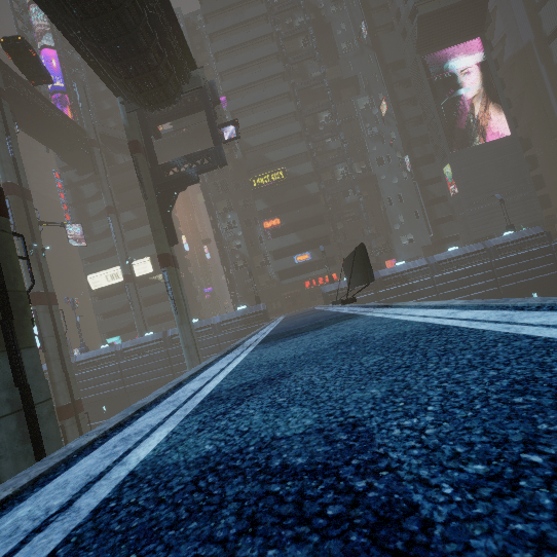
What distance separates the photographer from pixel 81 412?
82.5 feet

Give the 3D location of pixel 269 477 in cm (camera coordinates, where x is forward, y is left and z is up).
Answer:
(133, 4, -84)

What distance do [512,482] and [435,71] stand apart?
8060 cm

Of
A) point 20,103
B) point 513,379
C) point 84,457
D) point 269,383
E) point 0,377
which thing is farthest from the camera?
point 20,103

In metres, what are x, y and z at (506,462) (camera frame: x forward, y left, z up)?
(1.06, -0.73, -0.60)

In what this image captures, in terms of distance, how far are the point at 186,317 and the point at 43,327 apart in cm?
1098

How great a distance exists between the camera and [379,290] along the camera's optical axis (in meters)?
36.2

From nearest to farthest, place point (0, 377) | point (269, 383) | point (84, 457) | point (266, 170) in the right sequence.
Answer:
point (84, 457) → point (269, 383) → point (0, 377) → point (266, 170)

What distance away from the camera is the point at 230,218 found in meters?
48.7

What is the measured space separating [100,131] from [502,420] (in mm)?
53774

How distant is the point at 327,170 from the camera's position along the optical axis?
50.2 m

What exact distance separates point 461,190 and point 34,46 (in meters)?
70.0

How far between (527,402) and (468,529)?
34.0 inches

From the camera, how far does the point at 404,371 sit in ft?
7.87

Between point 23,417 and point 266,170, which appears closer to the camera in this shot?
point 23,417

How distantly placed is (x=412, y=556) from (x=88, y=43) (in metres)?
22.7

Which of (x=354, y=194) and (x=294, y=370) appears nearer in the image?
(x=294, y=370)

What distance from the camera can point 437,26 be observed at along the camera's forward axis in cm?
4778

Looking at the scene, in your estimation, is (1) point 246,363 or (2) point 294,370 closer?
(2) point 294,370

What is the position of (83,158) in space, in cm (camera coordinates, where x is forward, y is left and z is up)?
(4687, 2806, 1704)

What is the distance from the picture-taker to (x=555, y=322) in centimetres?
270

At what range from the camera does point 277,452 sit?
1.55 meters

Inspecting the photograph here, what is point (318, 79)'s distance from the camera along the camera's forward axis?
49.4 meters
